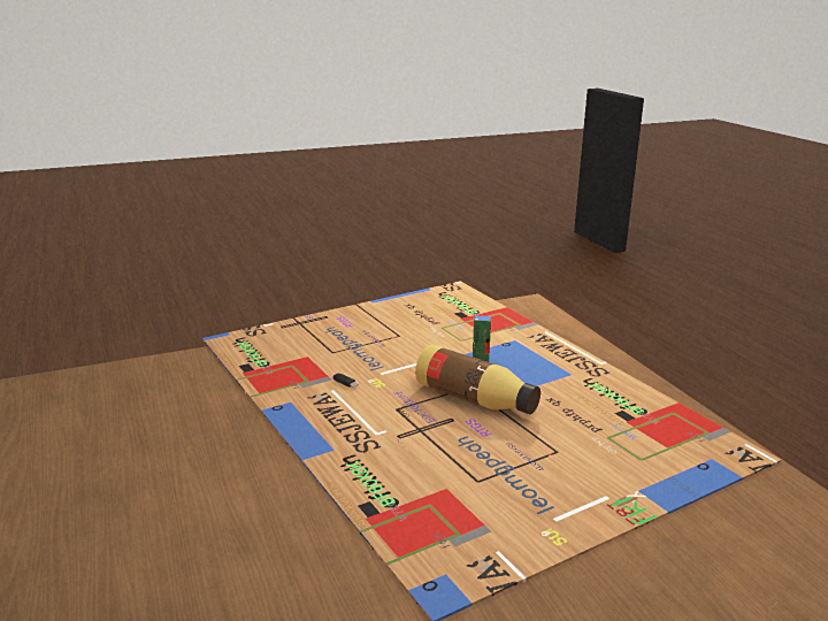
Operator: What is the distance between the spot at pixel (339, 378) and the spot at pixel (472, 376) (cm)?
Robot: 15.6 cm.
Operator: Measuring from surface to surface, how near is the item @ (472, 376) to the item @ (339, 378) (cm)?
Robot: 6.5 cm.
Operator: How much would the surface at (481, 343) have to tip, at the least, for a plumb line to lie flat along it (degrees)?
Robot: 0°.
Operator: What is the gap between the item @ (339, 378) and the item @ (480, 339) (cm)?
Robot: 13.9 cm.
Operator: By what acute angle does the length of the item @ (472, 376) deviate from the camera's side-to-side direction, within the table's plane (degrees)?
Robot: 36°.
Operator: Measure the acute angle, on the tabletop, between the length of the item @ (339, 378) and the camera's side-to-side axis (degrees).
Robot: 41°.
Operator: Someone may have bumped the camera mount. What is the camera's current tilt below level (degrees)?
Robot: 23°.
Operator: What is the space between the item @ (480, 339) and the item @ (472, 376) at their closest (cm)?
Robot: 4.1 cm.
